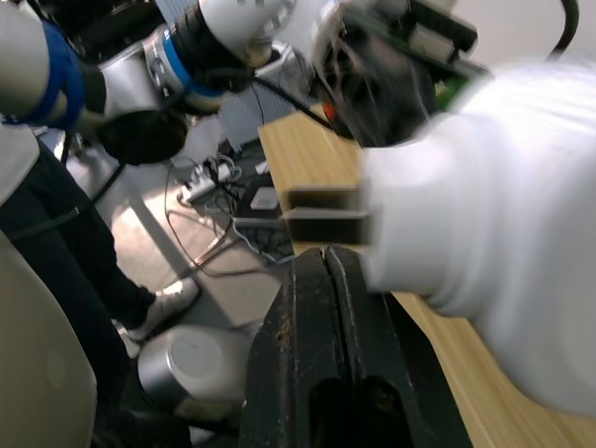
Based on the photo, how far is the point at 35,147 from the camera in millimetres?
680

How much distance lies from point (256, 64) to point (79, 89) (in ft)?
0.42

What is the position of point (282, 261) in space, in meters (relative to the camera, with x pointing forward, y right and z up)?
(1.148, -0.047, -0.111)

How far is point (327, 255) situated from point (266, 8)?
0.689 ft

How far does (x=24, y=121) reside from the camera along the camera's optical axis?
0.874 ft

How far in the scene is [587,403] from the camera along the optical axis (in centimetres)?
6.5

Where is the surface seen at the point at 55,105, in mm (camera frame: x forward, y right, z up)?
(267, -172, 84)

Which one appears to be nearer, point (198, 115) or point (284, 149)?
point (198, 115)

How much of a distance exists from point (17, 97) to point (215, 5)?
0.478 feet

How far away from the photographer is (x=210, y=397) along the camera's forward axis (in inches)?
15.39

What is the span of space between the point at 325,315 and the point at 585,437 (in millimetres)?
360

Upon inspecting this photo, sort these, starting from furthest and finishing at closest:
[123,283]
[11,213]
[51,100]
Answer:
1. [123,283]
2. [11,213]
3. [51,100]

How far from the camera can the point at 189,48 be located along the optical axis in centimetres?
26.5

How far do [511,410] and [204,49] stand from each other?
1.249ft

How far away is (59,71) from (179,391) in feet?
0.98

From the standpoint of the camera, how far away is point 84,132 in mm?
295

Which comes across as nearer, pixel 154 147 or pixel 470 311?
pixel 470 311

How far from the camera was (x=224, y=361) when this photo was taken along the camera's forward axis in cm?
41.2

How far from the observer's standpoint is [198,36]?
0.26m

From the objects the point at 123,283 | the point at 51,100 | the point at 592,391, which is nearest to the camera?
the point at 592,391

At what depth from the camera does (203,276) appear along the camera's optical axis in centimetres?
121.9

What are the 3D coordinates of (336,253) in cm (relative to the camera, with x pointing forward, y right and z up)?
(8.0, 0.8, -0.6)

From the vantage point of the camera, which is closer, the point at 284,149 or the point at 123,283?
the point at 284,149
